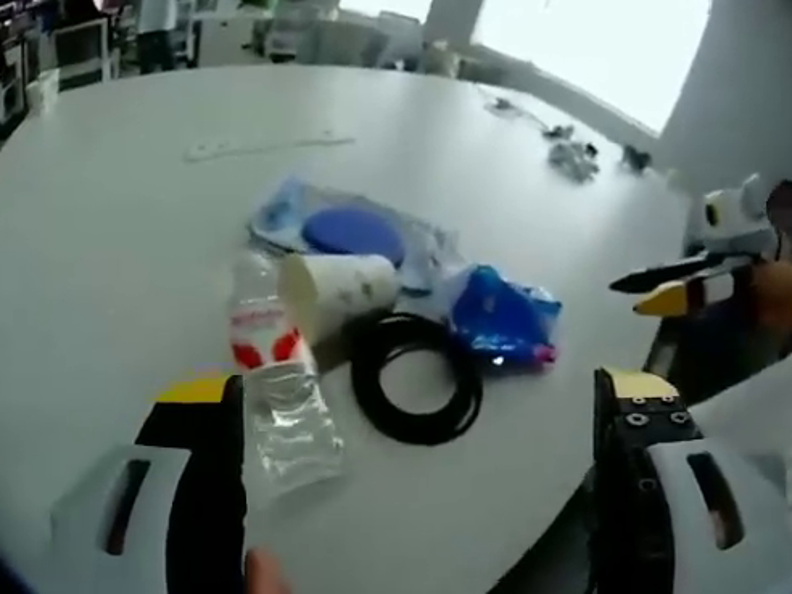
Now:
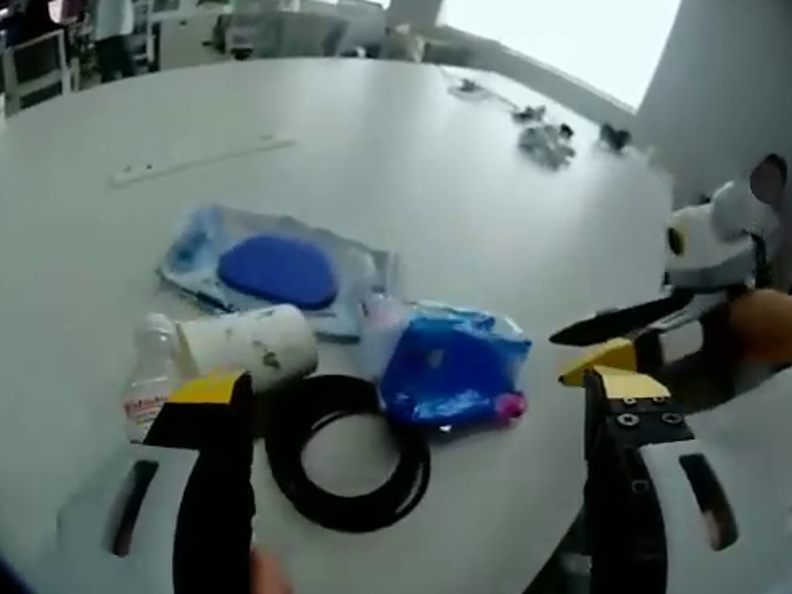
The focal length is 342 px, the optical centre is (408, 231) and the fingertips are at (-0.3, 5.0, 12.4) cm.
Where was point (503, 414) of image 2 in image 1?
[539, 359]
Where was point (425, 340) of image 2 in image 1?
[483, 285]
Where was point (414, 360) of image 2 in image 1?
[474, 303]
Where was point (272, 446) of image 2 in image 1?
[356, 369]
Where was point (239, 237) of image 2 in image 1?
[316, 207]
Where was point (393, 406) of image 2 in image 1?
[459, 335]
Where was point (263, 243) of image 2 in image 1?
[341, 214]
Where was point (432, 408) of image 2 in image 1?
[487, 342]
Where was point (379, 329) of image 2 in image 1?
[447, 278]
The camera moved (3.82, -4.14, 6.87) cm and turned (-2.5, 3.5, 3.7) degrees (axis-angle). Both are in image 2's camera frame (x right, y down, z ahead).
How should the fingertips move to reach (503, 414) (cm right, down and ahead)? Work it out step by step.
Same point in image 1: (539, 359)
Lens distortion: too large to triangulate
Estimated depth ≈ 22.2 cm
Right of the camera ≈ 7.0 cm
Down from the camera ≈ 13.6 cm
From the fingertips = (right, down, depth) - fingertips = (7.0, 13.6, 22.2) - (-0.3, 5.0, 12.4) = (7.3, 8.6, 9.8) cm
If I closed now, would that point be between the fingertips? no
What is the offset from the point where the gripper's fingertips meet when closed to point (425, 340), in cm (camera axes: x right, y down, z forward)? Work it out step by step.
Same point in image 1: (483, 285)
Lens distortion: small
Without the rotation = (483, 285) rotated by (2.5, -3.5, -3.7) degrees = (464, 265)
Shift in y = 265 - 340 = -75 px
Pixels from centre = 265 - 231 = 34 px
Depth = (focal length * move down - pixels from centre * move ahead) / shift = (342 * (-4.14) - 34 * 6.87) / (-75) = (-1415.88 - 233.58) / (-75) = -1649.46 / (-75) = 22.0 cm
Right of the camera ≈ 1.1 cm
Down from the camera ≈ 7.3 cm
From the fingertips = (right, down, depth) - fingertips = (1.1, 7.3, 22.0) - (-0.3, 5.0, 12.4) = (1.4, 2.3, 9.6) cm
If I closed now, would that point be between the fingertips? no
